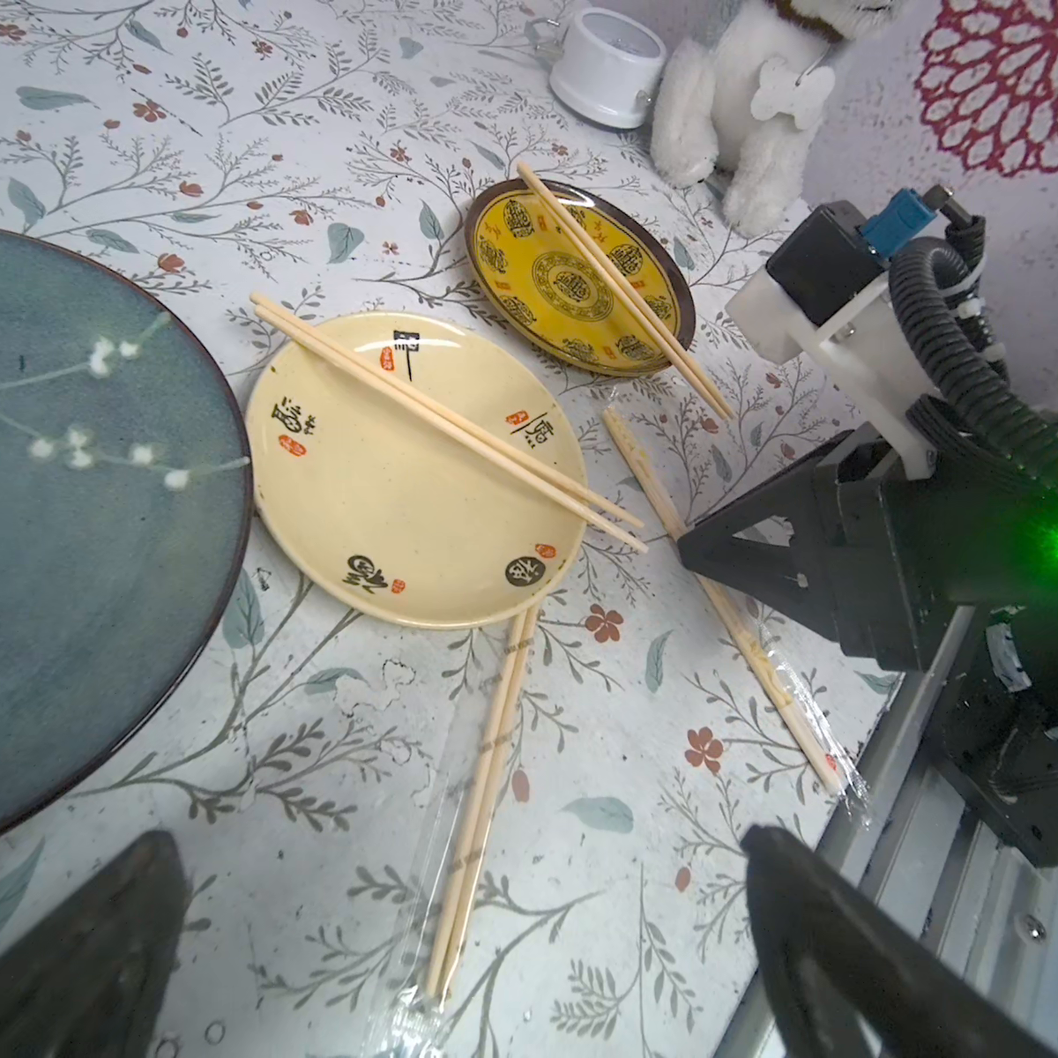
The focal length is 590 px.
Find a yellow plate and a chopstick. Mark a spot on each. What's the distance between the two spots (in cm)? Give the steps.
Yellow plate: at (394, 516), depth: about 24.7 cm
Chopstick: at (577, 233), depth: about 35.3 cm
Offset across the image: about 18.5 cm
Depth offset = 35.3 - 24.7 = 10.6 cm
Distance = sqrt(offset across the image^2 + depth offset^2) = sqrt(18.5^2 + 10.6^2) = 21.3 cm
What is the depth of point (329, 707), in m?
0.208
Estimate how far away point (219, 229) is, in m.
0.296
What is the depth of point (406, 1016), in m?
0.176
